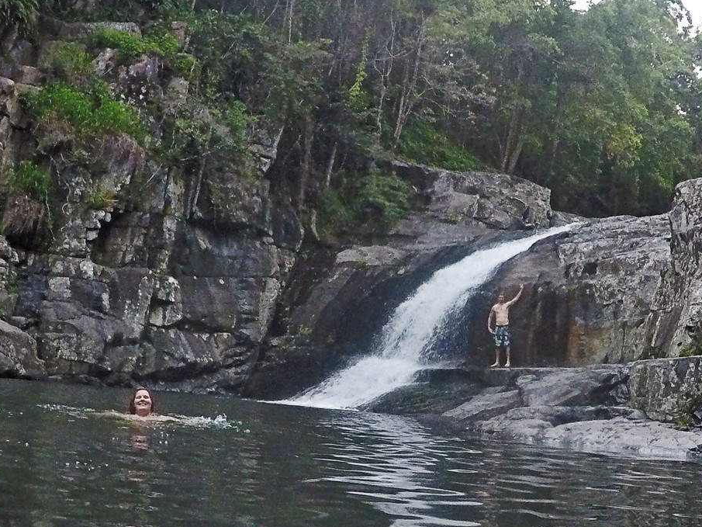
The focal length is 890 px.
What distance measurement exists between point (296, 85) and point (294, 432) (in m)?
15.1

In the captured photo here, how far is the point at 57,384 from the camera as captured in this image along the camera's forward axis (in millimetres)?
15797

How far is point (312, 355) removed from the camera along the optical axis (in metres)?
19.8

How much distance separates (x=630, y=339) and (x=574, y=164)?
1618 centimetres

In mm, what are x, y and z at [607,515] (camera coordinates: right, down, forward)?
(1519, 1491, 5282)

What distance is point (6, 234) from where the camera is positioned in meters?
17.8

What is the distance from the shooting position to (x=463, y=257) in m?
20.7

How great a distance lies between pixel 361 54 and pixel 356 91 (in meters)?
1.76

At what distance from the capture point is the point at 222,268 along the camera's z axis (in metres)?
20.7

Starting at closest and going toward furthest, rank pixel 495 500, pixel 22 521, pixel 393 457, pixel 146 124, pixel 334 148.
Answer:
1. pixel 22 521
2. pixel 495 500
3. pixel 393 457
4. pixel 146 124
5. pixel 334 148

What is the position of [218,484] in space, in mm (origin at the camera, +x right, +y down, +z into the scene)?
(-802, 1337, 5426)

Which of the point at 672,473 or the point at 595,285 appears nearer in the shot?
the point at 672,473

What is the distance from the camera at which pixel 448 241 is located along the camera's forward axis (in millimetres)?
22983

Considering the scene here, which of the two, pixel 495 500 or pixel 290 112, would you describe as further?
pixel 290 112

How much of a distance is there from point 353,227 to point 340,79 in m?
4.59

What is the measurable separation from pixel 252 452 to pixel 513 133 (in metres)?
24.4

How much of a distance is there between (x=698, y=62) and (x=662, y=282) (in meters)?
24.6

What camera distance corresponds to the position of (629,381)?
42.2ft

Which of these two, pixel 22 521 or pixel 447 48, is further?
pixel 447 48

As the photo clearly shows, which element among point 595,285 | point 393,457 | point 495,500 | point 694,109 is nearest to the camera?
point 495,500

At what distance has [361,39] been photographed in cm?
2565

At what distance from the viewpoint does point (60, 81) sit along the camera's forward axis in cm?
1966

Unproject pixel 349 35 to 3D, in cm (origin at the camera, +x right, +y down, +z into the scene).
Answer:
(-4, -656, 2552)
